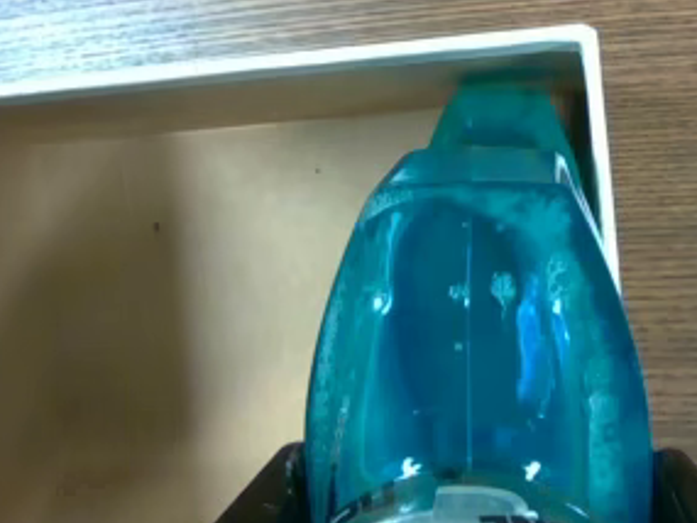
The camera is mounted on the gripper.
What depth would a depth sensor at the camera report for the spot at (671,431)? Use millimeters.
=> 230 mm
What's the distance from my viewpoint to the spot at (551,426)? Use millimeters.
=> 80 mm
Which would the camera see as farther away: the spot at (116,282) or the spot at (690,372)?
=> The spot at (116,282)
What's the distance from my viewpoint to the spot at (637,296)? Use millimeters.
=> 228 mm
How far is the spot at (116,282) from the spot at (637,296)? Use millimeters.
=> 167 mm
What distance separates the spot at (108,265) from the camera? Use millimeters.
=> 278 mm
